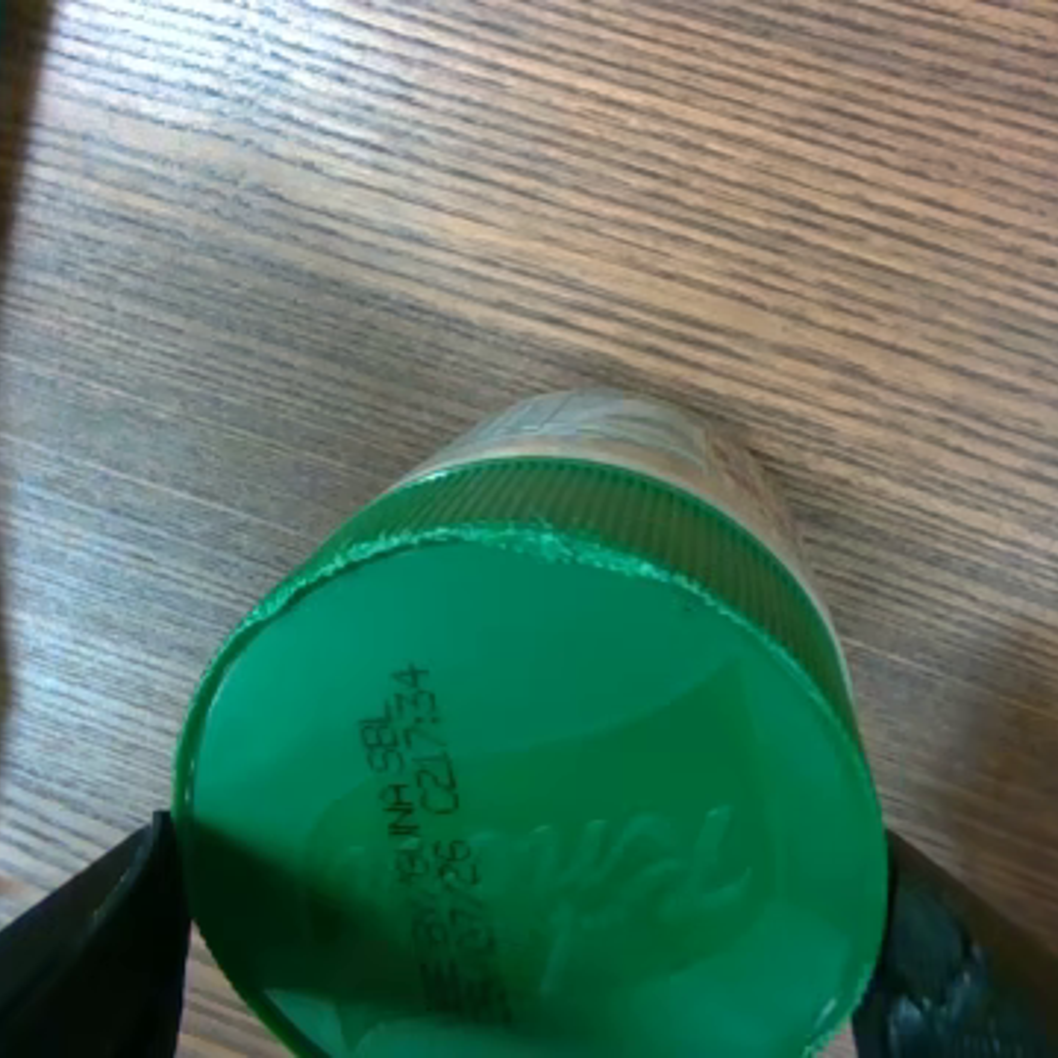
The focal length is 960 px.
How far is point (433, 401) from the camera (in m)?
0.162
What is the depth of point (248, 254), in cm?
16.1
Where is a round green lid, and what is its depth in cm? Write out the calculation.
Pixel: (468, 706)
Edges: (186, 724), (856, 724)
Size in pixels = 856 - 186 = 670 px
Real size ≈ 5.6 cm
Distance from the camera = focal length · real size / size in pixels = 960 · 5.6 / 670 = 8.0 cm
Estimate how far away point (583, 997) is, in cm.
8.7
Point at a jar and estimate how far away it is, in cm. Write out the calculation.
Pixel: (530, 794)
Edges: (186, 725), (853, 725)
Size in pixels = 853 - 186 = 667 px
Real size ≈ 5.6 cm
Distance from the camera = focal length · real size / size in pixels = 960 · 5.6 / 667 = 8.1 cm
